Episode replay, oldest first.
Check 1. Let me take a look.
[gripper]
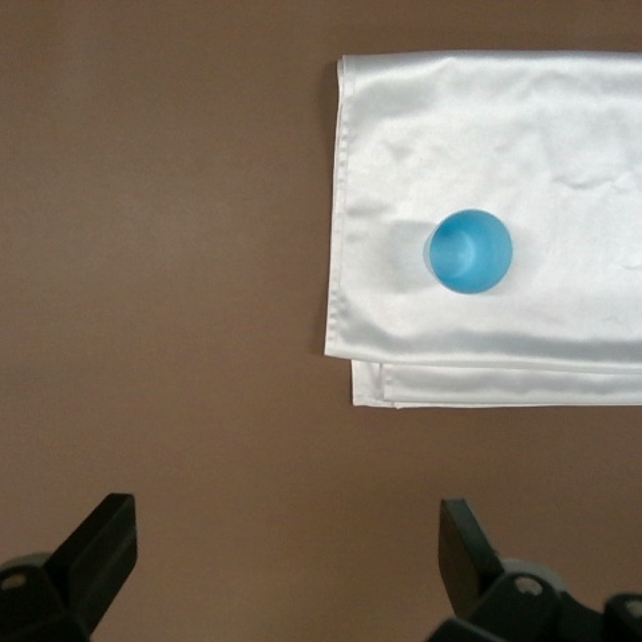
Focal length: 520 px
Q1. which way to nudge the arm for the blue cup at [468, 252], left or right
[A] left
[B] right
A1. [B]

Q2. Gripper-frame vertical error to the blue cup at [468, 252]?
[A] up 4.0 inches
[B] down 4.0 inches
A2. [A]

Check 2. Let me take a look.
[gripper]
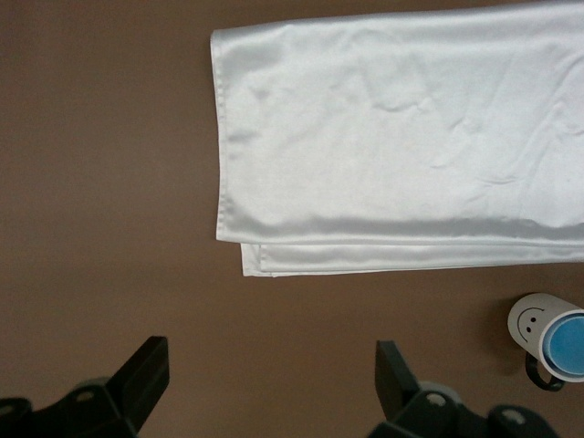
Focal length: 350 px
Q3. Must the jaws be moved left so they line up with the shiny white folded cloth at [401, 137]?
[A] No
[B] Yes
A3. [A]

